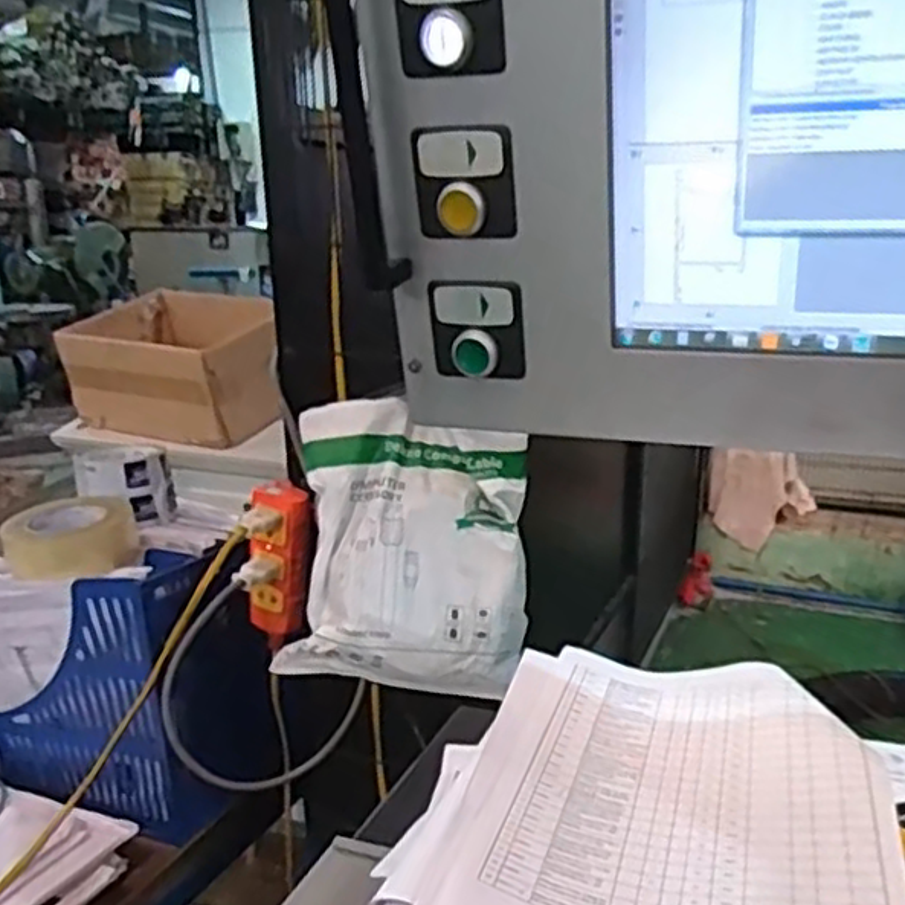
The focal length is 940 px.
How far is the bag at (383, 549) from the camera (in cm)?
83.1
